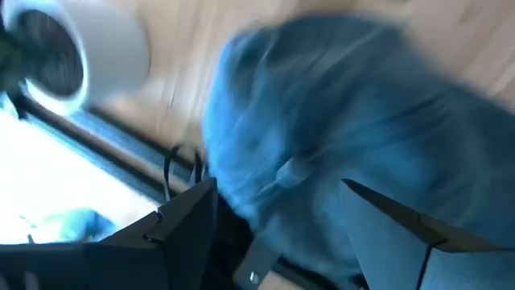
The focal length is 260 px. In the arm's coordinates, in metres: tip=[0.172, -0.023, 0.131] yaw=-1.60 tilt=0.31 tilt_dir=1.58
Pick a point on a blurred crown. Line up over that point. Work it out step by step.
Blurred crown: at (338, 121)
Spot straight below the gripper: (314, 126)
Error right in the picture ≈ 0.017 m
Error up in the picture ≈ 0.004 m
Picture right, in the arm's axes = (cos(yaw), sin(yaw)) = (cos(-1.60), sin(-1.60)) = (-0.029, -1.000)
Picture up, in the arm's axes = (-sin(yaw), cos(yaw)) = (1.000, -0.029)
Move = error right × picture right + error up × picture up = 0.017 × (-0.029, -1.000) + 0.004 × (1.000, -0.029) = (0.004, -0.017) m
Target = tip + move = (0.172, -0.023) + (0.004, -0.017) = (0.176, -0.040) m
Length of the move = √(0.004² + (-0.017)²) = 0.017 m
Lined up before the move (within 0.02 m)? 0.017 < 0.02, so yes
